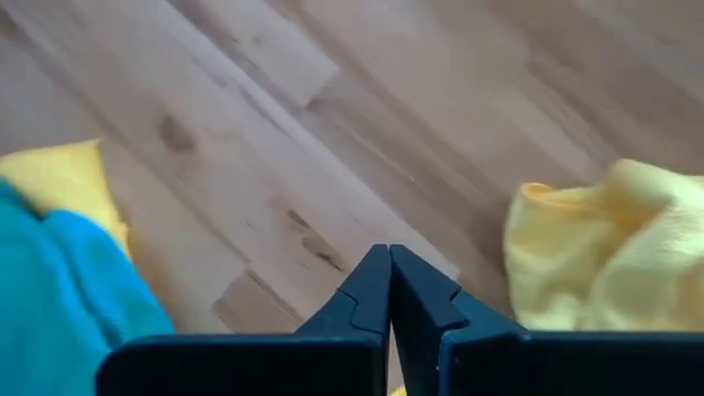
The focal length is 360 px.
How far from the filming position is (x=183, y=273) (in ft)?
0.80

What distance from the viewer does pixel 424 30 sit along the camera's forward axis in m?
0.23

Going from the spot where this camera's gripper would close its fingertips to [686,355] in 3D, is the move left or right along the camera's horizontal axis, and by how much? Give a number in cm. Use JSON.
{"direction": "right", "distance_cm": 2.1}

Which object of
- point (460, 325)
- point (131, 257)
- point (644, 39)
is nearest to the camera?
point (460, 325)

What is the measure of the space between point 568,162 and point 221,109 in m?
0.22

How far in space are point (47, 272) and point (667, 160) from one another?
14.15 inches

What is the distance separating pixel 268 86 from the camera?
23.8cm

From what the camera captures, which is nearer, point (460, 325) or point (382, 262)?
point (460, 325)

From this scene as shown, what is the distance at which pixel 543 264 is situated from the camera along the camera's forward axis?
195mm

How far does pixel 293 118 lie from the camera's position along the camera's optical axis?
23.5cm

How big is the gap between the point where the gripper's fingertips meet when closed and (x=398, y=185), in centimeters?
11.9

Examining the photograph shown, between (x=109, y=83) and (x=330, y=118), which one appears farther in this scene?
(x=109, y=83)

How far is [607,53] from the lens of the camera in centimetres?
20.9

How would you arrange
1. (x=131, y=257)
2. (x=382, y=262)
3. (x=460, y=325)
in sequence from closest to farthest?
(x=460, y=325)
(x=382, y=262)
(x=131, y=257)

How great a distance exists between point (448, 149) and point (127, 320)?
21.3cm

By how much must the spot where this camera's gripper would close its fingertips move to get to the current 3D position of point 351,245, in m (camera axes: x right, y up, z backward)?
(-0.015, -0.011, -0.118)

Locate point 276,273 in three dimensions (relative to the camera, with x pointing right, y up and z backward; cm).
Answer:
(-5.3, -4.9, -23.4)

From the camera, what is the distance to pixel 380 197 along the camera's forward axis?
0.23 meters

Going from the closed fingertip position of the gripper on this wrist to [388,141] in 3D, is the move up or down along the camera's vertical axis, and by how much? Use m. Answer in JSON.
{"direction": "up", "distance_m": 0.055}

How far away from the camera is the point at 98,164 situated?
0.25 metres

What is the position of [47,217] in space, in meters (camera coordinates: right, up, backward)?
(-0.192, -0.011, -0.218)

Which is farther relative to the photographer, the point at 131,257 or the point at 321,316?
the point at 131,257

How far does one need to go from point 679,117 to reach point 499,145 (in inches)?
3.96

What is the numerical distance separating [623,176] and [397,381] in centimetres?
17.3

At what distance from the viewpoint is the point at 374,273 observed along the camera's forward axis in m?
0.08

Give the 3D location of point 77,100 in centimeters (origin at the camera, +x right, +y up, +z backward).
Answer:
(-20.5, 7.2, -25.8)

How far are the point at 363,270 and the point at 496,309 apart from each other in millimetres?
161
